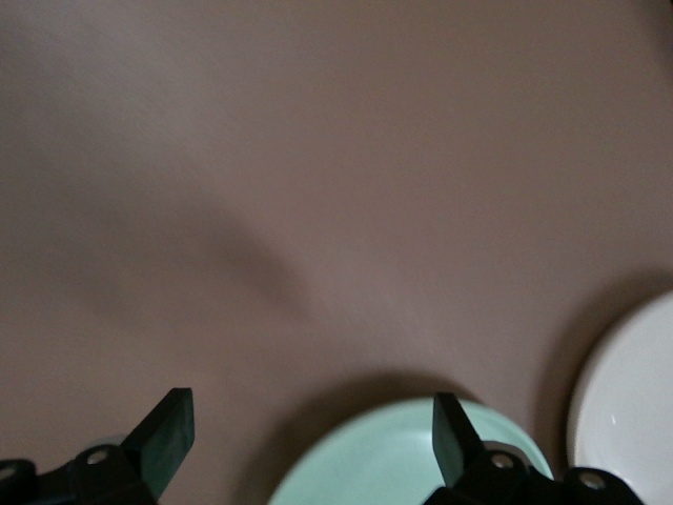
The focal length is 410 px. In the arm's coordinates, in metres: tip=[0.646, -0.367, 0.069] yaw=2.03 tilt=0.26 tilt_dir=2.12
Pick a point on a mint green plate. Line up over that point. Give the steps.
Mint green plate: at (374, 460)
Spot straight below the gripper: (289, 357)
Offset right in the image ≈ 0.049 m
Offset up in the image ≈ -0.066 m
Image right, in the arm's axes = (cos(yaw), sin(yaw)) = (cos(2.03), sin(2.03)) = (-0.443, 0.896)
Image up, in the arm's axes = (-sin(yaw), cos(yaw)) = (-0.896, -0.443)
Move = offset right · image right + offset up · image up = 0.049 · (-0.443, 0.896) + (-0.066) · (-0.896, -0.443) = (0.037, 0.073) m
Goal = tip + move = (0.646, -0.367) + (0.037, 0.073) = (0.683, -0.294) m
Length of the move = √(0.037² + 0.073²) = 0.082 m
Already lined up (within 0.02 m)? 0.082 ≥ 0.02, so no
